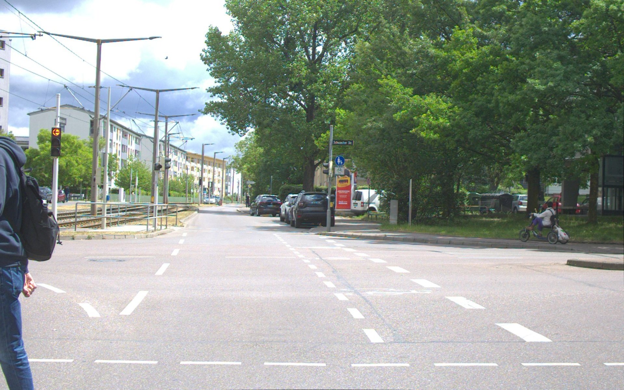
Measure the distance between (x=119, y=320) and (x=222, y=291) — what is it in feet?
13.0

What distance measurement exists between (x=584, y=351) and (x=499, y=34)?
34.1 metres

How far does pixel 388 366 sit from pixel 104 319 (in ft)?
13.0

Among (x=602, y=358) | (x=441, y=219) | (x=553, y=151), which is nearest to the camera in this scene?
(x=602, y=358)

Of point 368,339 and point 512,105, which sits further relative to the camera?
point 512,105

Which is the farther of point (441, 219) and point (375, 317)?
point (441, 219)

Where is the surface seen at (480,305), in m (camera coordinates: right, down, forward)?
(2.17, 1.44, 14.18)

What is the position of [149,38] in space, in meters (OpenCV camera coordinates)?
(-8.74, -8.26, 60.76)

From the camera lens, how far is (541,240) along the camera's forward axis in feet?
117

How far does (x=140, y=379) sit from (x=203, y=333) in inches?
103

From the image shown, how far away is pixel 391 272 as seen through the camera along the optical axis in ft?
64.8

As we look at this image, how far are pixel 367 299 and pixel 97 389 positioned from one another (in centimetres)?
713

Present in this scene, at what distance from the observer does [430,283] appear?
17384mm

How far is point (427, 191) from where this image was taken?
47685 mm

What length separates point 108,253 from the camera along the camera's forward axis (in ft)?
80.4

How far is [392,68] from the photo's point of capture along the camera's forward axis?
51232 millimetres

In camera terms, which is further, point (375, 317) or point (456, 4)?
point (456, 4)

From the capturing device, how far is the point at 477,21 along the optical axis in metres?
45.0

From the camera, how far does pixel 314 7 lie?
7967cm

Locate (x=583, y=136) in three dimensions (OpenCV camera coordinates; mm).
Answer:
(8319, -1659, 33907)

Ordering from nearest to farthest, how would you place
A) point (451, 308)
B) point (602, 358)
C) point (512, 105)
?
point (602, 358) → point (451, 308) → point (512, 105)

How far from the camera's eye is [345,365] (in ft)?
30.5

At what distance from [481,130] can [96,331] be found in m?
31.3
